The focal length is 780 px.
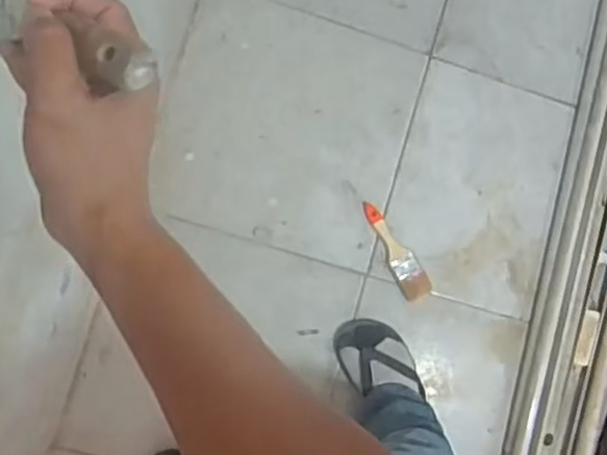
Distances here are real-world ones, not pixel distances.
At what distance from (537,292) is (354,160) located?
1.289ft

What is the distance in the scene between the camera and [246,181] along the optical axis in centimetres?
134.2

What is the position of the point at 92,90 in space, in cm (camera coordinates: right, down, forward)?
(-10.6, -7.0, 41.9)

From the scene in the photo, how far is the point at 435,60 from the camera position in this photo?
1.362 meters

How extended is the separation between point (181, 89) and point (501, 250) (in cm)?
60.8

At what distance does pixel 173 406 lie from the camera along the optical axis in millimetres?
400

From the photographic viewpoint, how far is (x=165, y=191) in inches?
52.26

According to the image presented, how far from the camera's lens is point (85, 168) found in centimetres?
40.0

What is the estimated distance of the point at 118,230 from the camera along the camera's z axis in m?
0.400

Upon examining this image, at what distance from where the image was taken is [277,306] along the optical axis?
132.2 centimetres

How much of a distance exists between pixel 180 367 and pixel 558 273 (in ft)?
3.494

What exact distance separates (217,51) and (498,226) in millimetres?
565

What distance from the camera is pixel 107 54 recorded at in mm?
406

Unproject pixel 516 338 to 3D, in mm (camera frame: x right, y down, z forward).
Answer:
(375, 195, 1330)

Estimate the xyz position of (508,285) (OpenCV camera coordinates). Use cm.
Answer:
(36.1, 10.2, 133.5)

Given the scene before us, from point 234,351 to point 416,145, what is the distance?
3.360 feet

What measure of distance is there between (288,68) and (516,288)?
0.547 metres

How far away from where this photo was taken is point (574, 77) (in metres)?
1.360
